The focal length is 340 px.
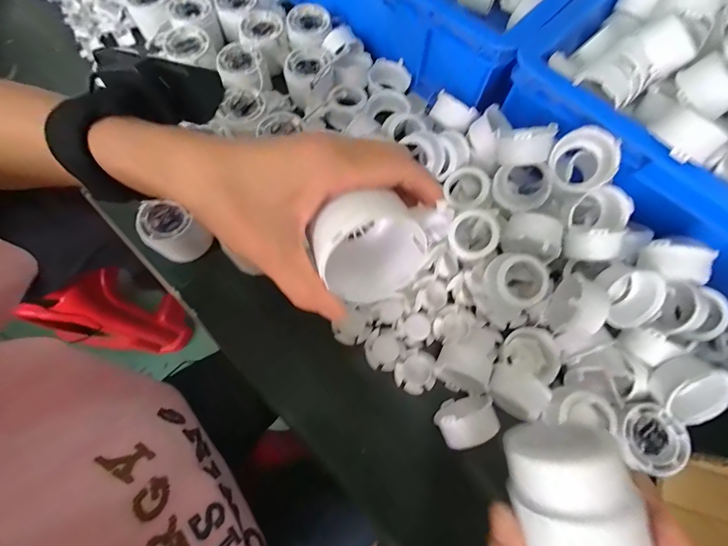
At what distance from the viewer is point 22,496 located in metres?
0.158

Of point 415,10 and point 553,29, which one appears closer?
point 553,29

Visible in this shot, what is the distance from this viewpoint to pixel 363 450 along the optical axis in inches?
16.06

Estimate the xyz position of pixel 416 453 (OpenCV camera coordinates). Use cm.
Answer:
(6.0, 20.5, 38.8)

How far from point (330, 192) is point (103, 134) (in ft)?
0.391

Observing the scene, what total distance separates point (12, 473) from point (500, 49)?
1.534ft

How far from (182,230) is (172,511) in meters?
0.233

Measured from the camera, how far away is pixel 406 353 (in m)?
0.346

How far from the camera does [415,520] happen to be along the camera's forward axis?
0.352 metres

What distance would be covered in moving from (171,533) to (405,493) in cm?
24.3

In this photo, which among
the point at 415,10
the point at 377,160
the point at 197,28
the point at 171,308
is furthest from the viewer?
the point at 171,308

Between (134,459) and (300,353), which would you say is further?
(300,353)

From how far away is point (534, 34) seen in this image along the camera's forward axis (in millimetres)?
332

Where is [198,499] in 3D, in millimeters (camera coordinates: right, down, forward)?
(-111, 153, 231)

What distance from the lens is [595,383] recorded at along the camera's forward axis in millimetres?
330

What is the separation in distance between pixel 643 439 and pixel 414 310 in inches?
8.73

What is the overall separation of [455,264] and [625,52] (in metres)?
0.249

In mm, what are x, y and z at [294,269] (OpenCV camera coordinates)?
(-36, -2, 175)

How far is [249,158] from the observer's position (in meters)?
0.161

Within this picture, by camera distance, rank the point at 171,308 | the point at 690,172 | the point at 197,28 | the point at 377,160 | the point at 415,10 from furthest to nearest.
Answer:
the point at 171,308
the point at 197,28
the point at 415,10
the point at 690,172
the point at 377,160

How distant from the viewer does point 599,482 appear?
0.476ft

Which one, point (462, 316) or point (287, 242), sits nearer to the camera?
point (287, 242)

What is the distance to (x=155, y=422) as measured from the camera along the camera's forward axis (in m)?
0.248
